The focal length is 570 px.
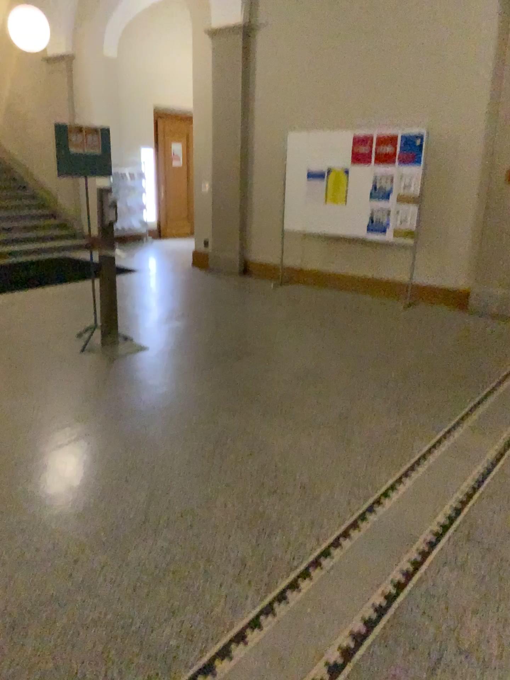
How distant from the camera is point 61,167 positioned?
459 cm

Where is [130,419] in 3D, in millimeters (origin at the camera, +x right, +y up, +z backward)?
(-792, -558, -3623)

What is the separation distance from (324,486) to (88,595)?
1.28 metres

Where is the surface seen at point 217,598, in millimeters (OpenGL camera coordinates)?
(-135, -991, -2117)

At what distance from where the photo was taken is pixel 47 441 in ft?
10.8

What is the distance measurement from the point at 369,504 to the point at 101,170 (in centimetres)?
345

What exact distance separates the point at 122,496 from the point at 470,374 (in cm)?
306

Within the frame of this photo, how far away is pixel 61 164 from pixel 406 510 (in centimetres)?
370

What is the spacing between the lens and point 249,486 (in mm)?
2893

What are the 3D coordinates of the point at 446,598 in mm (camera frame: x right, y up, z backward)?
(735, -1013, -2164)

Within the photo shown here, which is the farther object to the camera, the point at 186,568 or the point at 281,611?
the point at 186,568

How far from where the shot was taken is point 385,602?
6.97ft

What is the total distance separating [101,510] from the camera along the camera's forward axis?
8.65 feet

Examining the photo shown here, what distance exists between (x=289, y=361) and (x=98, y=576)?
2.83 m

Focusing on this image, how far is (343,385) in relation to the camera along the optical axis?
431 centimetres

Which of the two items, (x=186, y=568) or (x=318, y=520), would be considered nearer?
(x=186, y=568)

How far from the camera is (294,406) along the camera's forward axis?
390 cm

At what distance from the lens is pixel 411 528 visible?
102 inches

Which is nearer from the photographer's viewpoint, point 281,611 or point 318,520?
point 281,611

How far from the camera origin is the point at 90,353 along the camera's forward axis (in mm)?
4820

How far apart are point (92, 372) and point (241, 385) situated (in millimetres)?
1177

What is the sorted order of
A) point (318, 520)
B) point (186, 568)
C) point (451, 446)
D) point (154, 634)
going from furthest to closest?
point (451, 446) → point (318, 520) → point (186, 568) → point (154, 634)

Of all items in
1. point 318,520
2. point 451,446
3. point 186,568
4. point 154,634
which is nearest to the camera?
point 154,634
